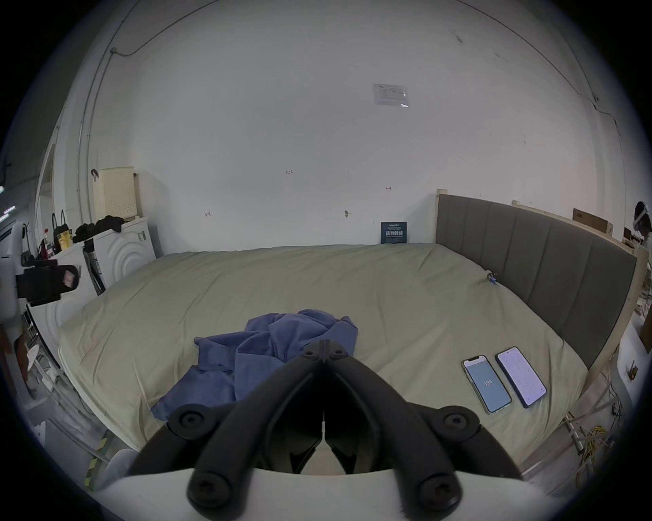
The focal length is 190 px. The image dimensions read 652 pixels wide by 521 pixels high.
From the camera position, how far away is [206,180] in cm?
111.1

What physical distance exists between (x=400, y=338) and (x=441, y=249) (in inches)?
27.56

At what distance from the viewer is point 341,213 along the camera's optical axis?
3.860 ft

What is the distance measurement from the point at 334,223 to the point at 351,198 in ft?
0.616

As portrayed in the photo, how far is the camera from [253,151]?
1.046 m

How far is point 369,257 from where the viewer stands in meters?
0.902

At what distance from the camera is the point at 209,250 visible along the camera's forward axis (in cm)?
128.7

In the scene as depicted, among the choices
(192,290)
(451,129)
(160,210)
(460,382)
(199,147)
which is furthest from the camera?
(160,210)

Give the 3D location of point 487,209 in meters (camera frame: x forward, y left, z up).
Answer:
(0.587, -0.657, 0.208)

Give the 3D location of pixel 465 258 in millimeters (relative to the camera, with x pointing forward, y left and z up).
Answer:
(720, -623, 8)

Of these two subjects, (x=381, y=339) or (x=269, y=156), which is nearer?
(x=381, y=339)

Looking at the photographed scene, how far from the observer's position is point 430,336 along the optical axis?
40.2 centimetres

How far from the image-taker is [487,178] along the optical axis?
1.013 m

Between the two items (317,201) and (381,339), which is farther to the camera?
(317,201)

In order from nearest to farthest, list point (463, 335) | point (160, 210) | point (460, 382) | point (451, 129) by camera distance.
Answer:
point (460, 382) → point (463, 335) → point (451, 129) → point (160, 210)

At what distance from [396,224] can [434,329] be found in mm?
882

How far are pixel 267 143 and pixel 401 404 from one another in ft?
4.303

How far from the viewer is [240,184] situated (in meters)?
1.124

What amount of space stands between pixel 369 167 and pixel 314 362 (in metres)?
1.191

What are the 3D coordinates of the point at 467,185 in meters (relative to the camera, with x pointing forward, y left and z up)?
(1.051, -0.990, 0.530)

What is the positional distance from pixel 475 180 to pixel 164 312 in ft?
6.199

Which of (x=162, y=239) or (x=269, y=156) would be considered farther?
(x=162, y=239)

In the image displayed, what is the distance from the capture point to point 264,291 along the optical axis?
0.659m
